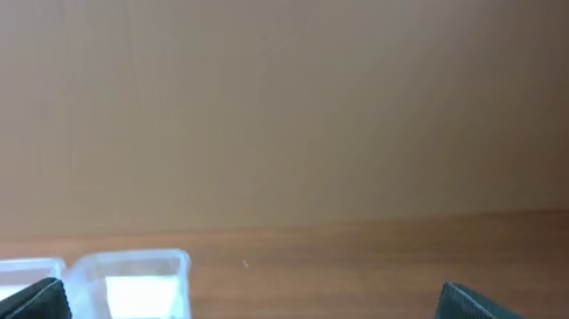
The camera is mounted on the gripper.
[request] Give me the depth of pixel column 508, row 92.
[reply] The camera is separated from pixel column 508, row 92 by 61.4 centimeters.
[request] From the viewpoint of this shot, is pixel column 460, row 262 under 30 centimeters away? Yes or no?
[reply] No.
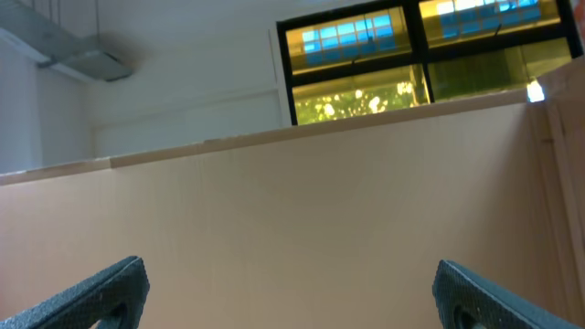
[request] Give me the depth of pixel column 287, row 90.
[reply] The camera is separated from pixel column 287, row 90 by 237.1 centimeters.
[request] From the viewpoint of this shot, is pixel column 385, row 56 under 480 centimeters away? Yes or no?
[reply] Yes.
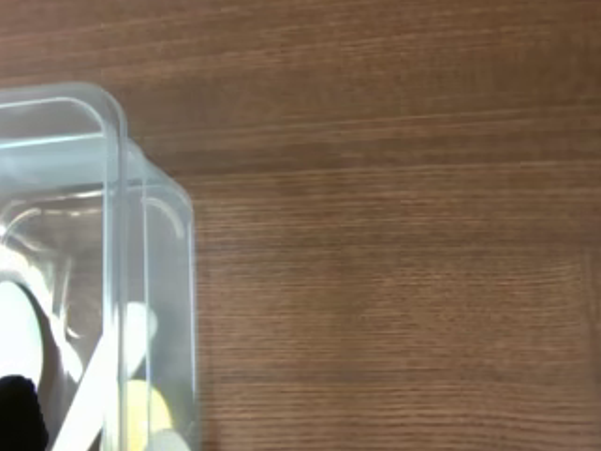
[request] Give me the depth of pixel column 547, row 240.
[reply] The camera is separated from pixel column 547, row 240 by 27.0 centimeters.
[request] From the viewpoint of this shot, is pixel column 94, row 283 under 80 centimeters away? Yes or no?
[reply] Yes.
